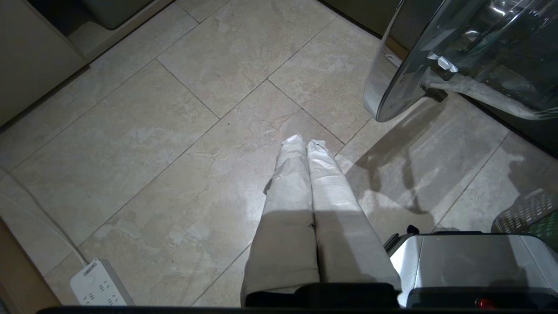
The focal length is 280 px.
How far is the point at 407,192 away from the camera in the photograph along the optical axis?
800 millimetres

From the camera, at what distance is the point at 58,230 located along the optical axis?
2.598 ft

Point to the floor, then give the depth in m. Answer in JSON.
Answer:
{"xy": [174, 131], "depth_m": 0.869}

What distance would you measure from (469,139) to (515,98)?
0.652 metres

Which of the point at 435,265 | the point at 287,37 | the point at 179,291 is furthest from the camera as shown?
the point at 287,37

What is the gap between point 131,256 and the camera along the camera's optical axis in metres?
0.765

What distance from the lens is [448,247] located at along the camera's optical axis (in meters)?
0.512

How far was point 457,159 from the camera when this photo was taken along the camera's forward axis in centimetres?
82.6

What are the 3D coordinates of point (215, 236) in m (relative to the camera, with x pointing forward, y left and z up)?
(0.773, 0.172, -0.206)

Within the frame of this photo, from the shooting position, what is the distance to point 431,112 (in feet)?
2.874

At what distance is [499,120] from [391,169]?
37.6 cm

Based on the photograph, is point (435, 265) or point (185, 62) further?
point (185, 62)

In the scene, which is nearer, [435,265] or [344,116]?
[435,265]

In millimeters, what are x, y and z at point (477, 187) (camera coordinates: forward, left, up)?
(799, -564, -76)

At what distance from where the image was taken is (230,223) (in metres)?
0.783

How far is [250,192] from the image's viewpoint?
0.809 m

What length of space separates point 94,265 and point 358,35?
1058mm

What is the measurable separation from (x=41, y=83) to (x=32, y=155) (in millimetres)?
219
